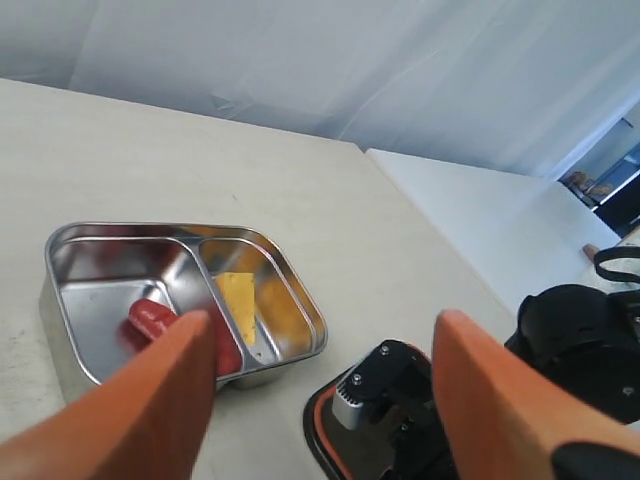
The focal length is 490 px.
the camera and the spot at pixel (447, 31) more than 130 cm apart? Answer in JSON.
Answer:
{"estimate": false}
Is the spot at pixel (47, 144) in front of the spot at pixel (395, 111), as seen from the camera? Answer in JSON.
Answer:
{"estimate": true}
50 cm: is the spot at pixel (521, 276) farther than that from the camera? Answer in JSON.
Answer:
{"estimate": true}
